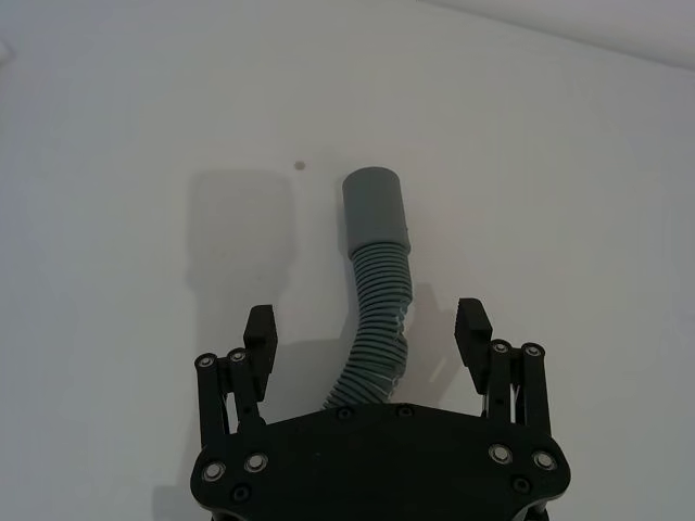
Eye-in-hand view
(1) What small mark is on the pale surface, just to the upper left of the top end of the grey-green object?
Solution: A small brownish spot
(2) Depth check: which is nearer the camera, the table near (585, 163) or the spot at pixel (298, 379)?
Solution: The spot at pixel (298, 379), it seems.
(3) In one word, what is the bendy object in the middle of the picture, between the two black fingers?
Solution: Hose
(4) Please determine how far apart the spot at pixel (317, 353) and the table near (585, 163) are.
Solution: Roughly 169 mm.
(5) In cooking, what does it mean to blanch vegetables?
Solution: Boil briefly, then cool quickly
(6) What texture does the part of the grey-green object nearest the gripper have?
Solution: It is ribbed with many closely spaced rings.
